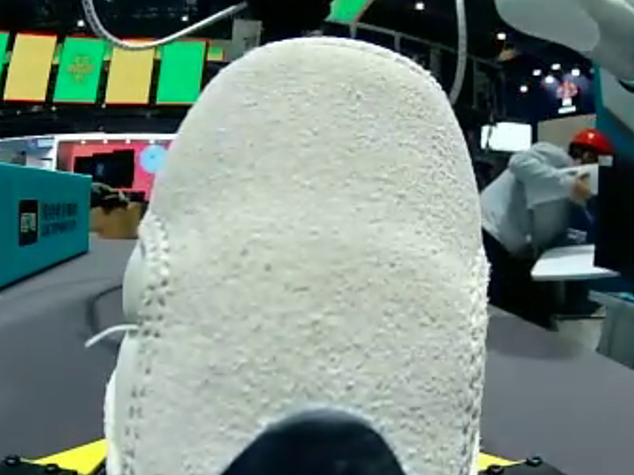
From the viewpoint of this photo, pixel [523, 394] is 0.223 metres away.
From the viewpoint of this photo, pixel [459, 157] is 0.068 metres away.
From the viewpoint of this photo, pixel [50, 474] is 0.056 metres away.
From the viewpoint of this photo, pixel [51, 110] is 4.340 metres away.
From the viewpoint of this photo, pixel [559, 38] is 0.410 metres away.
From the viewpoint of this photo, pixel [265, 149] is 0.061 metres away.
